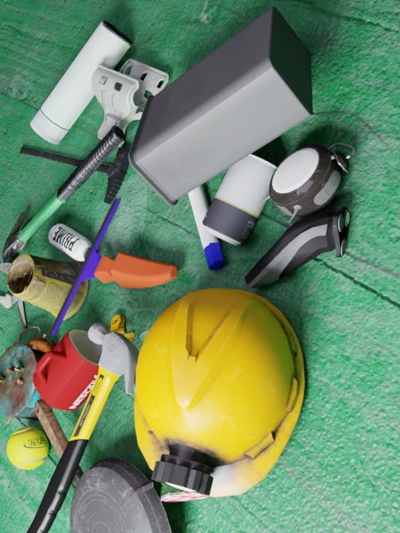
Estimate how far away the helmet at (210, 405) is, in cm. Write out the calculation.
Endpoints: (219, 289), (219, 497)
Physical size ≈ 23.9 cm
Apparent size = 497 − 289 = 208 px
Focal length ≈ 680 px
Distance from the camera = focal length × physical size ÷ apparent size = 680 × 23.9 ÷ 208 = 78.1 cm
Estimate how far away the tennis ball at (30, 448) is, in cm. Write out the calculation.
Endpoints: (6, 448), (49, 448)
Physical size ≈ 6.9 cm
Apparent size = 49 − 6 = 43 px
Distance from the camera = focal length × physical size ÷ apparent size = 680 × 6.9 ÷ 43 = 109.1 cm
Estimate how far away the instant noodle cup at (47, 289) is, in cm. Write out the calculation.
Endpoints: (6, 276), (88, 291)
Physical size ≈ 13.6 cm
Apparent size = √((88 − 6)² + (291 − 276)²) = 83 px
Distance from the camera = focal length × physical size ÷ apparent size = 680 × 13.6 ÷ 83 = 111.4 cm
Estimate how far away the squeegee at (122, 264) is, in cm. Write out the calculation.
Endpoints: (52, 335), (144, 258)
Physical size ≈ 18.1 cm
Apparent size = √((144 − 52)² + (335 − 258)²) = 120 px
Distance from the camera = focal length × physical size ÷ apparent size = 680 × 18.1 ÷ 120 = 102.6 cm
